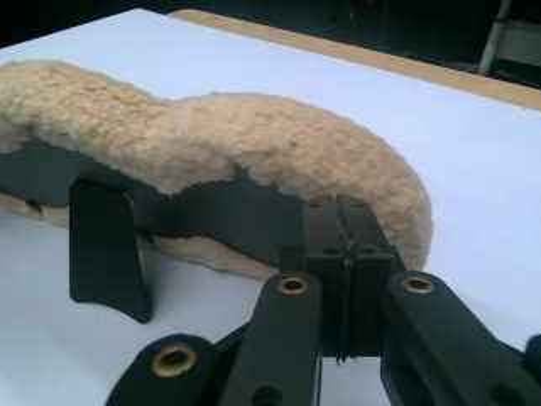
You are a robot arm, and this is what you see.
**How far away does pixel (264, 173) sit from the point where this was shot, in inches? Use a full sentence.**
The distance between the camera and pixel (264, 173) comes out to 4.8 inches.

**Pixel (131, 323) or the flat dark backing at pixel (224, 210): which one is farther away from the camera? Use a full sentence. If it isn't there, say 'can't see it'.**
For pixel (131, 323) versus the flat dark backing at pixel (224, 210), the deeper object is pixel (131, 323).

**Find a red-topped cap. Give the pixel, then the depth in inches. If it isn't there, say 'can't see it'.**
can't see it

